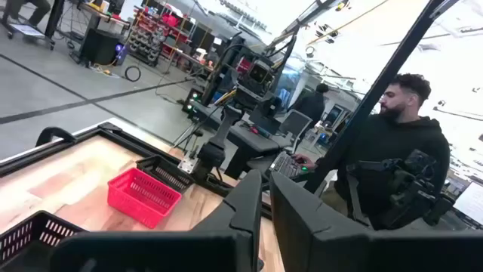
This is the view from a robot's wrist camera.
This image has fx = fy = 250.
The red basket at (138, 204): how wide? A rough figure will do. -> Roughly 140 mm
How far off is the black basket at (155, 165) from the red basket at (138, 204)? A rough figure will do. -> Roughly 166 mm
